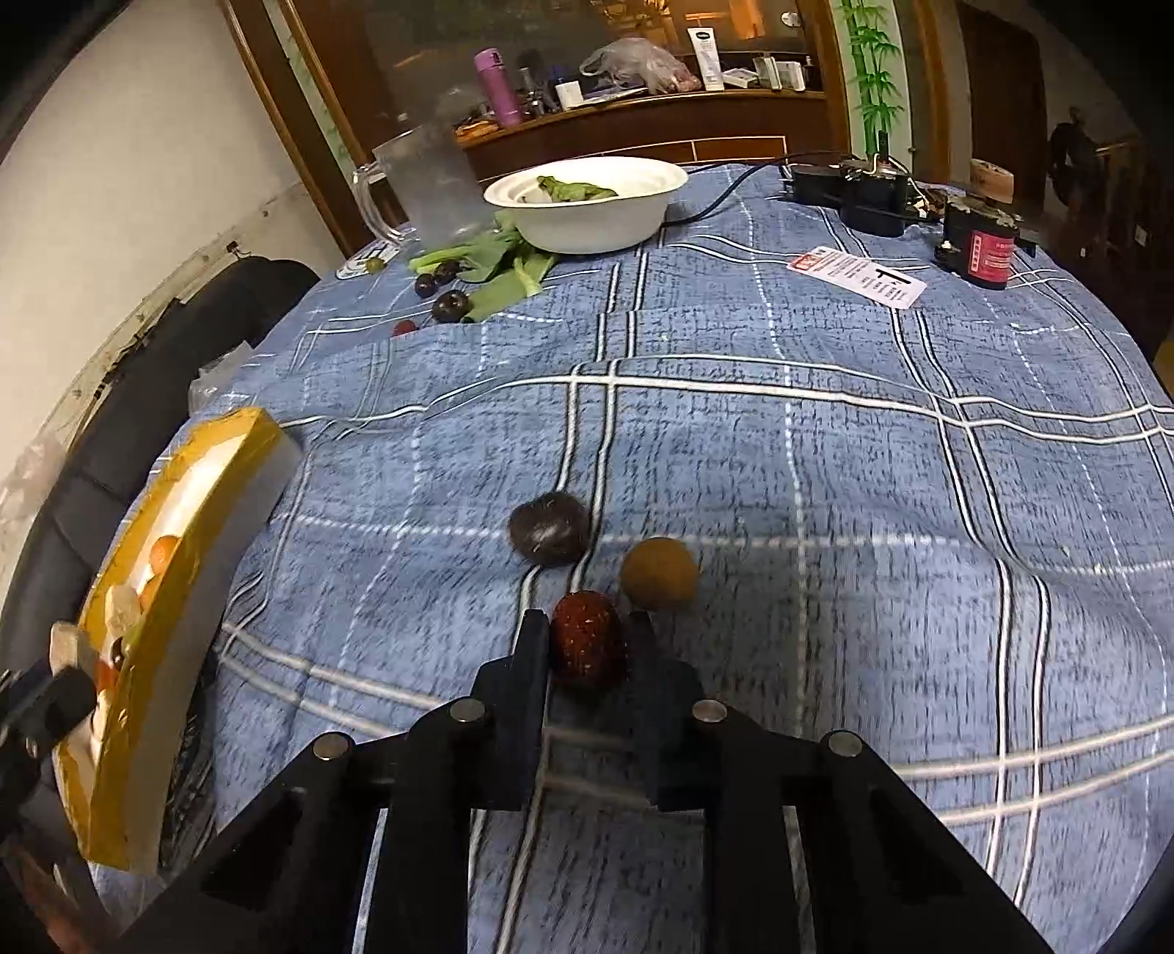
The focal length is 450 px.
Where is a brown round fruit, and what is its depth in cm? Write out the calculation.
Pixel: (658, 574)
Edges: (620, 573), (697, 573)
Size in pixels = 697 − 620 = 77 px
Real size ≈ 2.3 cm
Depth = focal length × real size ÷ size in pixels = 450 × 2.3 ÷ 77 = 13.4 cm
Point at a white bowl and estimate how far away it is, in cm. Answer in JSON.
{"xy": [593, 227], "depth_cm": 25.7}
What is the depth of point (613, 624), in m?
0.116
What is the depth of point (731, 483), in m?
0.150
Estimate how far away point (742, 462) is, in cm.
15.4
